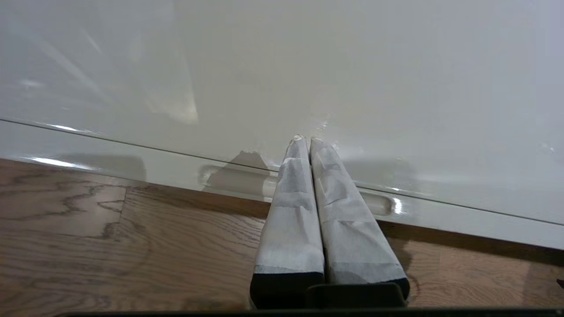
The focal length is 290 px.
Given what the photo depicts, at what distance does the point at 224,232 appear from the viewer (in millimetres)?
753

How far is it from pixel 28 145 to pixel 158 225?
624 mm

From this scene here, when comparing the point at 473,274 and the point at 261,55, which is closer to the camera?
the point at 261,55

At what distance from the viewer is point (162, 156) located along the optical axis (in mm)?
156

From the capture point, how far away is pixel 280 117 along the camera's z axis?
17.2 centimetres

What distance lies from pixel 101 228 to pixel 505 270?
1.223 m

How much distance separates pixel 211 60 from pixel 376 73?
0.103m

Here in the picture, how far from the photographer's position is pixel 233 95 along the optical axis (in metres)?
0.168

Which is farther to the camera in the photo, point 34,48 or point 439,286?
point 439,286

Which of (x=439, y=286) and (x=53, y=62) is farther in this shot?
(x=439, y=286)

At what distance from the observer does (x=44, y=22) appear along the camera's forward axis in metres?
0.152

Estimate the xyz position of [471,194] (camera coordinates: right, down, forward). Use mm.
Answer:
(126, 21, 191)

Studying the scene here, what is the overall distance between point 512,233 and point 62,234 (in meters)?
0.839

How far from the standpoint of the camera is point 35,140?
0.148m

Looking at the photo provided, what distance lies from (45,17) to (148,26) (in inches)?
2.05

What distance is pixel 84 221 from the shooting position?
2.260ft

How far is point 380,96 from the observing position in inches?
7.22

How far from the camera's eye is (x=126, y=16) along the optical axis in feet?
0.517

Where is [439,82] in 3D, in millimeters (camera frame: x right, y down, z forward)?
(104, -53, 190)

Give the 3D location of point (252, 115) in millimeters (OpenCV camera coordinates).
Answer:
(-17, -28, 169)

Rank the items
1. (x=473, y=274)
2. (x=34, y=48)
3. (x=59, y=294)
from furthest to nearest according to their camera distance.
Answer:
1. (x=473, y=274)
2. (x=59, y=294)
3. (x=34, y=48)

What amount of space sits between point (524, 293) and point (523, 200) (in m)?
1.072

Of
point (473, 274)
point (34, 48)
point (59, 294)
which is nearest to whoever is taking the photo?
point (34, 48)
